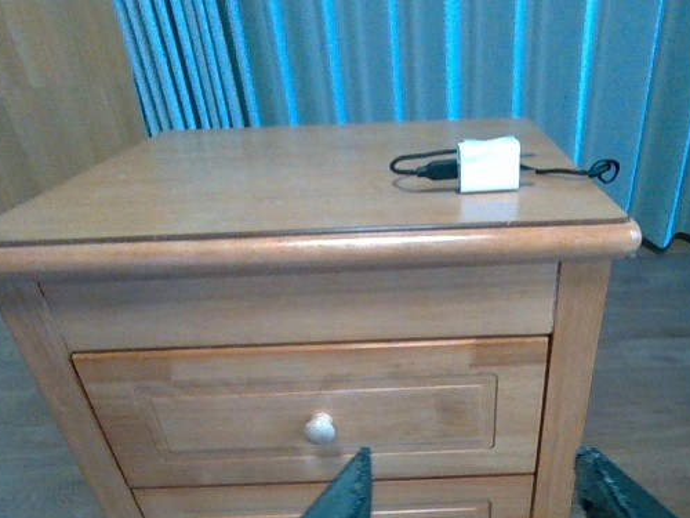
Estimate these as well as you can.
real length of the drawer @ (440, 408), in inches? 14.6
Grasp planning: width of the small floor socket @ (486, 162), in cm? 4.6
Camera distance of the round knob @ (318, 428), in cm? 44.8
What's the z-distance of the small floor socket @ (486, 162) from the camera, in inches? 16.5
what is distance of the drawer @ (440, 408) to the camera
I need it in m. 0.454
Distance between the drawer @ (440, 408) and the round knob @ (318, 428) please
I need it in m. 0.102
